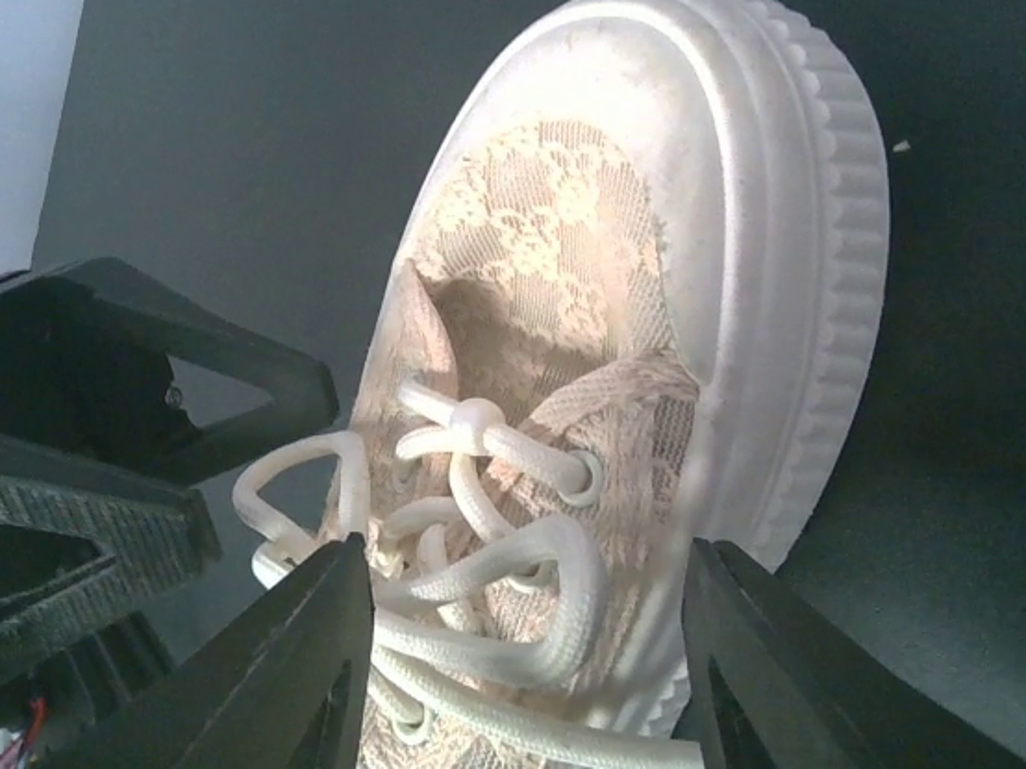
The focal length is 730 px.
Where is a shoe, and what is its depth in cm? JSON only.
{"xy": [619, 352], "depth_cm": 11.6}
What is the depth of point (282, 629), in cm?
6.8
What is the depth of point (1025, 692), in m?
0.110
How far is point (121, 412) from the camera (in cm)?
18.4
